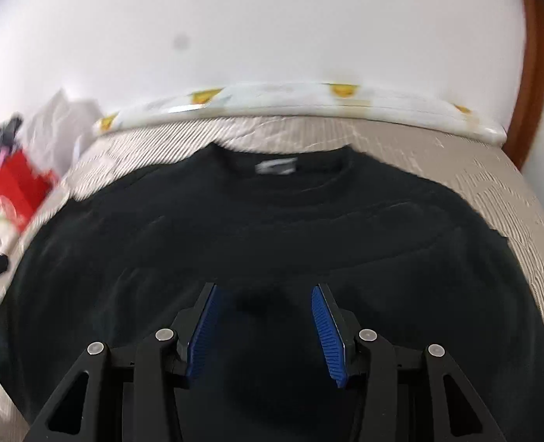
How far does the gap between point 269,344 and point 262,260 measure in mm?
68

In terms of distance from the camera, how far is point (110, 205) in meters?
0.251

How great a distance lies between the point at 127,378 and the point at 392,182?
26.8 centimetres

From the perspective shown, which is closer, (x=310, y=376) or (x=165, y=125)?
(x=310, y=376)

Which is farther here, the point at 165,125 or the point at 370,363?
the point at 165,125

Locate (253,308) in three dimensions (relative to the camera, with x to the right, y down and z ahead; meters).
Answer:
(-0.012, 0.058, 0.153)

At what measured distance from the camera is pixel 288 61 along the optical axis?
1.184 feet

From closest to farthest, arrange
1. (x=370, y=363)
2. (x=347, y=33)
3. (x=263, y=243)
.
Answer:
1. (x=370, y=363)
2. (x=263, y=243)
3. (x=347, y=33)

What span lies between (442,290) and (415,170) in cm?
18.2

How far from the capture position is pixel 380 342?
0.070m

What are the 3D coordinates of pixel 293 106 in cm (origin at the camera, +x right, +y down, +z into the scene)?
(3.7, -19.1, 37.1)

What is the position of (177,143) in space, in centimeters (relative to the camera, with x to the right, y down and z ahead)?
(-15.3, -12.8, 36.0)

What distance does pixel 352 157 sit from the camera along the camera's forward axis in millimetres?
258

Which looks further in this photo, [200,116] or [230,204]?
[200,116]

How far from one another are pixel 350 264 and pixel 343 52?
36.7 centimetres

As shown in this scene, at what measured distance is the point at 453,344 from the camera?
12.0 cm

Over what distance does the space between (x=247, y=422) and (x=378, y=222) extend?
18.6 centimetres

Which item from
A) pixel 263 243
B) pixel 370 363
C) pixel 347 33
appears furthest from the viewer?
pixel 347 33

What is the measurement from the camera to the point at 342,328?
8.0 cm

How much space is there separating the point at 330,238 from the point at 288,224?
1.51 inches

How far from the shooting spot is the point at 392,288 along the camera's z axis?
155 millimetres

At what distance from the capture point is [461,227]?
0.599 feet

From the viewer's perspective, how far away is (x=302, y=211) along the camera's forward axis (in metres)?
0.220
